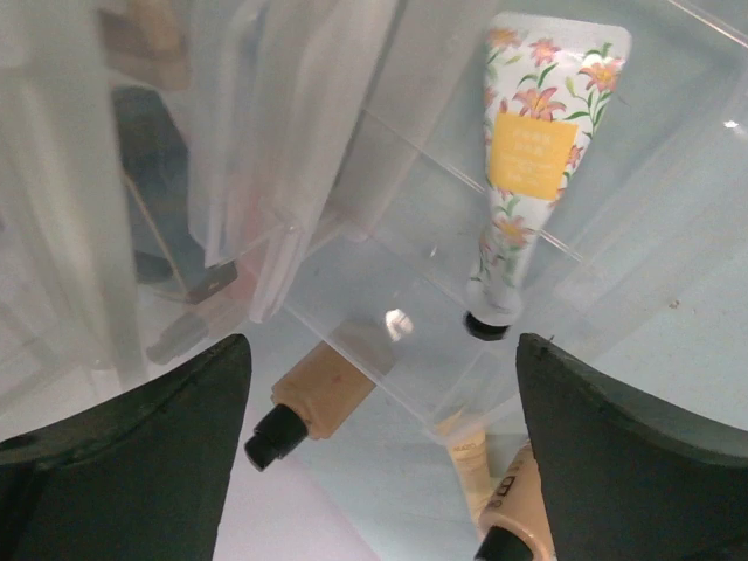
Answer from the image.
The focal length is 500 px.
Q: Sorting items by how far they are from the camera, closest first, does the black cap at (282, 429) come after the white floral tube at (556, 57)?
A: yes
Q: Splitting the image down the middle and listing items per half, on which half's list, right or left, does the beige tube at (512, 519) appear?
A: right
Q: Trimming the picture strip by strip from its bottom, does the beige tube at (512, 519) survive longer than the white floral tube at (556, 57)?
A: no
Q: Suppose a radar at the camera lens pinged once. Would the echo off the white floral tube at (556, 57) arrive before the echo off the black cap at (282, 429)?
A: yes
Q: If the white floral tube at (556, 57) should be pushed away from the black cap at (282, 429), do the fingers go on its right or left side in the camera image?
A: left
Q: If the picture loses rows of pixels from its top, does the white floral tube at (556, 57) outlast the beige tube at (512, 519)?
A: no
